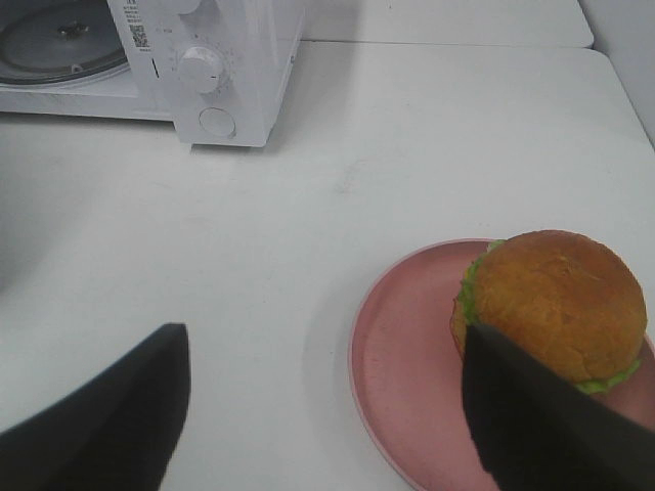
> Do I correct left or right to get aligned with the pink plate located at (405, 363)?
Right.
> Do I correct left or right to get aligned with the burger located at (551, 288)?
Right.
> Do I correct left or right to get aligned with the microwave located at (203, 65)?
Left.
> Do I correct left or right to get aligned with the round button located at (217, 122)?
Left.
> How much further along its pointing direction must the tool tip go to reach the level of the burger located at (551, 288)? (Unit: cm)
17.0 cm.
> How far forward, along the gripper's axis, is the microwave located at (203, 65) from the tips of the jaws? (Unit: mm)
367 mm.
